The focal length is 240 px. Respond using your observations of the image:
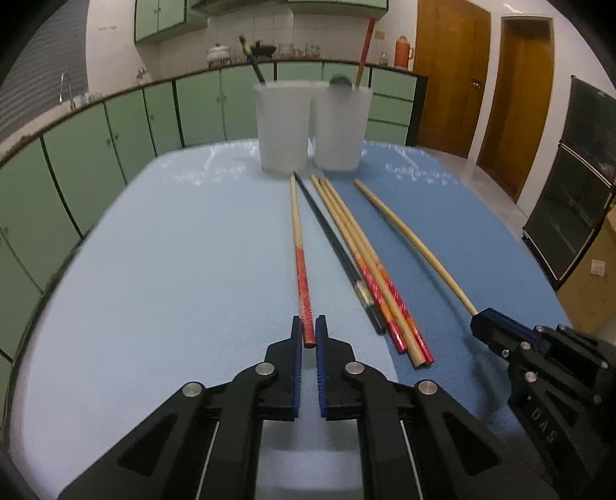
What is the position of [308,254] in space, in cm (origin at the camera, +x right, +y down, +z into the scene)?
(0.1, -0.6, 19.3)

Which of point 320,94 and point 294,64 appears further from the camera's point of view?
point 294,64

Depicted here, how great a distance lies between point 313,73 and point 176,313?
1.91 metres

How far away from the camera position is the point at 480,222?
0.25 metres

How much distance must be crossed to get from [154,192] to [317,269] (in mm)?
266

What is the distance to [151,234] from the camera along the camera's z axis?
209mm

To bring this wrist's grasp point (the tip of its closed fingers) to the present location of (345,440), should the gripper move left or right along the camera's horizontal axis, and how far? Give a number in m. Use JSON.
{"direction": "right", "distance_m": 0.020}

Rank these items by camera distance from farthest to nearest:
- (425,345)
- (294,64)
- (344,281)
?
1. (294,64)
2. (344,281)
3. (425,345)

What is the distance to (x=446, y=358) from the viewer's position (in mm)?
129

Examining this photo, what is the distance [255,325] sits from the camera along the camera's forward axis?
0.15m

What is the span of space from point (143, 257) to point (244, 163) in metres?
0.21

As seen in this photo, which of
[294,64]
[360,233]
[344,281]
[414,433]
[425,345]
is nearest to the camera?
[414,433]

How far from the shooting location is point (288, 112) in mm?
244

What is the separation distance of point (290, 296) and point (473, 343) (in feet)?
0.47

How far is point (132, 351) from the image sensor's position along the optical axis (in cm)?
12.3

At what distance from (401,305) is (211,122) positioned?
86.14 inches

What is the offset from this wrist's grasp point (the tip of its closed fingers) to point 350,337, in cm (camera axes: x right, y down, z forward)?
(2.7, 1.3, 1.2)

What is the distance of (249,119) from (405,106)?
1.29 metres

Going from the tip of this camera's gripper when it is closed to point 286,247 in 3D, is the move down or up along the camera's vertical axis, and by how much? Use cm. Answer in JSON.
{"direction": "up", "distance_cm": 4.7}

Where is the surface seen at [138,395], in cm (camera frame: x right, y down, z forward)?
(-10.8, 8.5, 10.2)

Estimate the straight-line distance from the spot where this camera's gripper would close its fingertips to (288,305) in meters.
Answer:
0.03

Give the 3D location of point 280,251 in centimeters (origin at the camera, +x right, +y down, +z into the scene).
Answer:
(-2.3, -0.8, 19.5)

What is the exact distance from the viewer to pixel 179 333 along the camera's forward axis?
0.14m

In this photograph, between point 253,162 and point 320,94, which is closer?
point 320,94

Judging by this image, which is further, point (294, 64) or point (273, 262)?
point (294, 64)

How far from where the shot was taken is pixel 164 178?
0.30 m

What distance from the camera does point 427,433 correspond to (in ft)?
0.15
